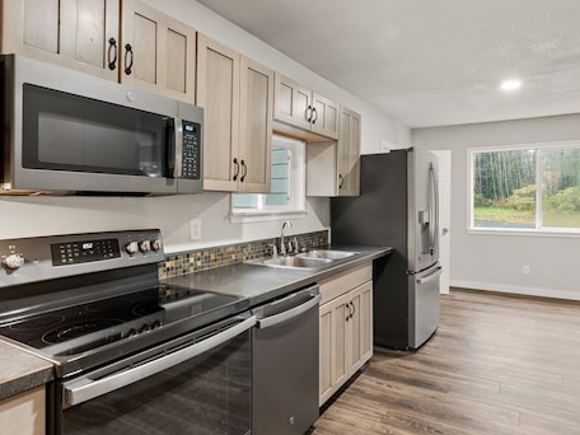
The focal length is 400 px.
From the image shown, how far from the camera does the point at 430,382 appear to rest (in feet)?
9.70

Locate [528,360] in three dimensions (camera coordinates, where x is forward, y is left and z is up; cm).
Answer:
(329, -196, -117)

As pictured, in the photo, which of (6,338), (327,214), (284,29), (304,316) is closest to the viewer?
(6,338)

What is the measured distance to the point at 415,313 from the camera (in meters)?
3.49

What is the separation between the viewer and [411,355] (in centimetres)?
346

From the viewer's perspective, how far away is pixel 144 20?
1.68 m

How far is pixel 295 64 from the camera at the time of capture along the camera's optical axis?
3347 mm

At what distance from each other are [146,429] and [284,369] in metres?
0.83

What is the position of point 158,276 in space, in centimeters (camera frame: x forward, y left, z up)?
(205, 65, -29)

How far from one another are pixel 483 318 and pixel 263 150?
3.41 m

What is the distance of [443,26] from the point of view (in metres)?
2.58

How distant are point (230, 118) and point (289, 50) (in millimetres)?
1279

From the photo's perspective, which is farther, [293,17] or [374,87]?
[374,87]

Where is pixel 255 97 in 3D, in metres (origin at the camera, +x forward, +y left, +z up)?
(2.30, 0.20, 0.69)

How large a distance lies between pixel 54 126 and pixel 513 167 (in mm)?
5696

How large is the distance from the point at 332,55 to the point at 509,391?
280cm

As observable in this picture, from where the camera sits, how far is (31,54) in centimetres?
133

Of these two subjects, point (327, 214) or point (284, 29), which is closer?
point (284, 29)

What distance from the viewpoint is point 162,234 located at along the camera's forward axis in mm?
2127

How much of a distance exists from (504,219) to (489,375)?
3.18m

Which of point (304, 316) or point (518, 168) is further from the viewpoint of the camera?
point (518, 168)

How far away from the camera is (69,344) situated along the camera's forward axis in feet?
3.99

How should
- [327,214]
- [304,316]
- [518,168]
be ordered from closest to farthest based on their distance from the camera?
[304,316]
[327,214]
[518,168]
